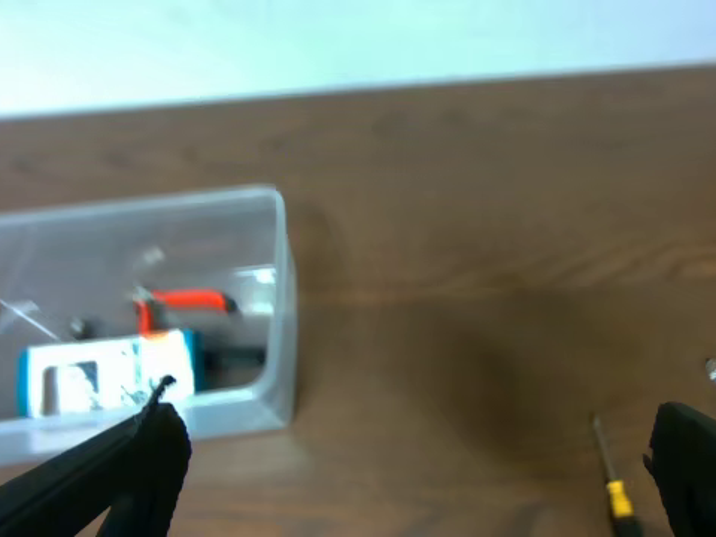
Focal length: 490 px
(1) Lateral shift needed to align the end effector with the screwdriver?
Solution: Estimate: 5.5 inches to the right.
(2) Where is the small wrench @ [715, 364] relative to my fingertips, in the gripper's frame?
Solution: Shift 9.8 inches to the right, 6.7 inches down and 10.3 inches forward.
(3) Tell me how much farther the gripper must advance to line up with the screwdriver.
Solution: It's 6.3 inches.
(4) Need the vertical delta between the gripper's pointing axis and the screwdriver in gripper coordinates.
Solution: Moving 8.7 inches down aligns it.
